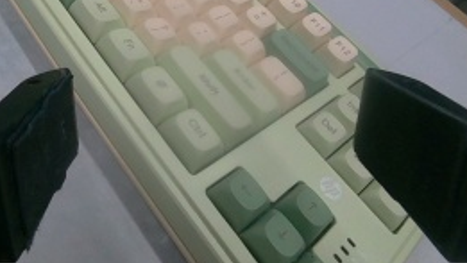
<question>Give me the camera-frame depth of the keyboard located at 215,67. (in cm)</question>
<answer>That's 17.6 cm.</answer>
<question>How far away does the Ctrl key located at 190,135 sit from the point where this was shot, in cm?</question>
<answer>14.7 cm, roughly.</answer>
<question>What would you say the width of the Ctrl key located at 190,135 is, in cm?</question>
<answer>About 1.7 cm.</answer>
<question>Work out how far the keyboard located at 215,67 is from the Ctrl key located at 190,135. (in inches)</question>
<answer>Estimated: 1.6 in.</answer>
